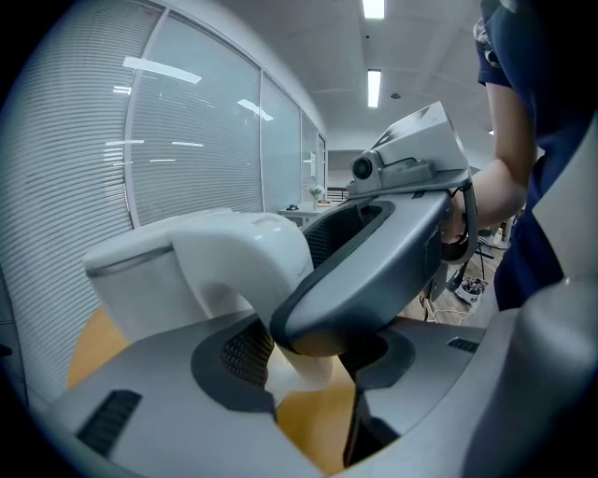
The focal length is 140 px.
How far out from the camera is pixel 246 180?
1.060 metres

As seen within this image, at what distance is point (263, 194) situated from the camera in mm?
1294

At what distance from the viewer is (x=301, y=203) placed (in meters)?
1.984

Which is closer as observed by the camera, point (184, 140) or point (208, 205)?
point (184, 140)

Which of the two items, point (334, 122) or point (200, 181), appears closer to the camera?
point (200, 181)

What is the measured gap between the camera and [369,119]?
8.821ft

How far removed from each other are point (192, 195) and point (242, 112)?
780 mm

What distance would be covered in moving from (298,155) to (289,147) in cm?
32.0

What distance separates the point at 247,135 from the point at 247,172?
0.306 meters

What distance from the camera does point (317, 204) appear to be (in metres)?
1.615

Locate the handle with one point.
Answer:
(243, 261)

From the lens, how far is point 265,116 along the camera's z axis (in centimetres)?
108.1

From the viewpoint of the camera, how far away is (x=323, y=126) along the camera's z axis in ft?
9.420

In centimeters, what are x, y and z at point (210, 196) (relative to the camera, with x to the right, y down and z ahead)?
(-56.8, -27.1, 79.2)

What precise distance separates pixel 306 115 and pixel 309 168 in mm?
933

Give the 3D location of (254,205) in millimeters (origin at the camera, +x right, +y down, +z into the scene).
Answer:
(-404, -296, 1206)

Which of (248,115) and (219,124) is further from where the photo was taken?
(248,115)

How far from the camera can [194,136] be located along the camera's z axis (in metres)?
0.591
